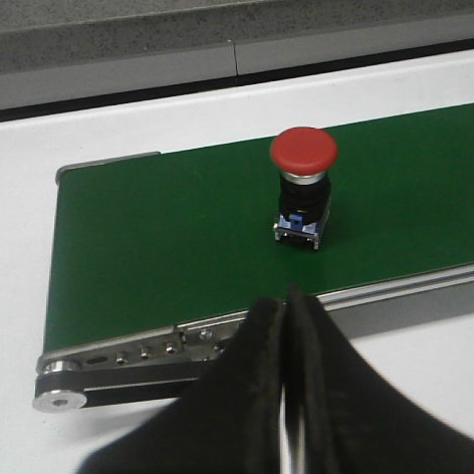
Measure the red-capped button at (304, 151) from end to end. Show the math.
Actual size ≈ 3.6 cm
Edge pixels: (270, 151), (336, 151)
Apparent size = 336 - 270 = 66 px
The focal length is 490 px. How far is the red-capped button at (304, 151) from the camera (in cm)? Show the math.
Depth = focal length · actual size / apparent size = 490 · 3.6 / 66 = 26.7 cm
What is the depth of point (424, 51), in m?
0.585
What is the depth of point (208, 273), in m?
0.315
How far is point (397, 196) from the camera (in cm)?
35.3
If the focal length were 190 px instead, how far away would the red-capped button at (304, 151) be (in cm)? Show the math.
Depth = focal length · actual size / apparent size = 190 · 3.6 / 66 = 10.4 cm
